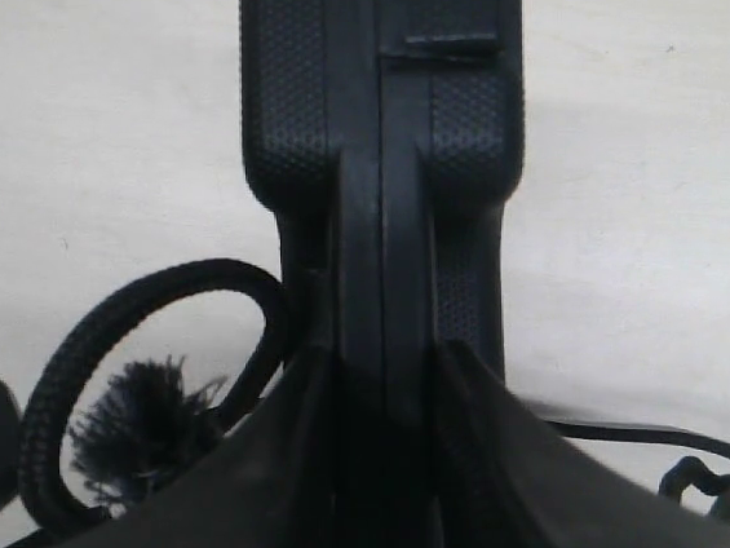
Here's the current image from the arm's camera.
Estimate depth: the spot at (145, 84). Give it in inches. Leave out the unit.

13.3

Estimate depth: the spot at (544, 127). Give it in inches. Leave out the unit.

12.7

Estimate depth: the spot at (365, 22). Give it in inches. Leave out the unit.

4.4

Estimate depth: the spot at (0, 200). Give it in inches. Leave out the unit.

13.6

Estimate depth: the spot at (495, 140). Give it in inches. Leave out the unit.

4.4

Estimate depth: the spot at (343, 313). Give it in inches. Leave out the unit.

4.4

